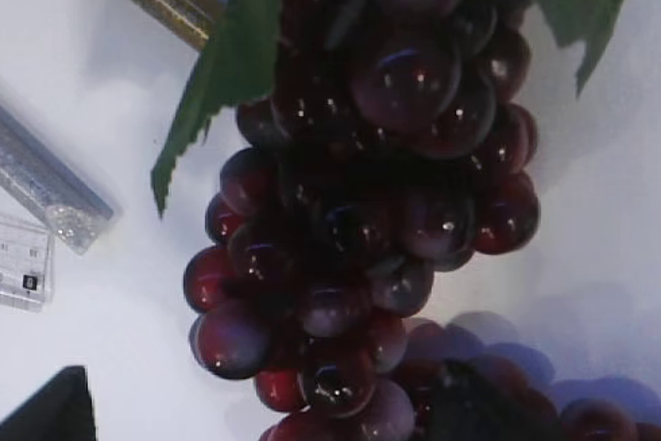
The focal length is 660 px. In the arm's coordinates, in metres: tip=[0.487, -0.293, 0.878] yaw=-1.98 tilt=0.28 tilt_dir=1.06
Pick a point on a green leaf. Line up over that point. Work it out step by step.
Green leaf: pixel (235, 66)
Spot straight below the gripper: (293, 300)
Gap right in the image ~ -0.008 m
Gap up in the image ~ 0.054 m
Image right, in the arm's axes = (cos(yaw), sin(yaw)) = (cos(-1.98), sin(-1.98)) = (-0.398, -0.917)
Image up, in the arm's axes = (-sin(yaw), cos(yaw)) = (0.917, -0.398)
Move = gap right * image right + gap up * image up = -0.008 * (-0.398, -0.917) + 0.054 * (0.917, -0.398) = (0.053, -0.014) m
Target = tip + move = (0.487, -0.293) + (0.053, -0.014) = (0.540, -0.307) m
Length of the move = sqrt(0.053**2 + (-0.014)**2) = 0.055 m
Already lined up (within 0.02 m)? 0.055 >= 0.02, so no
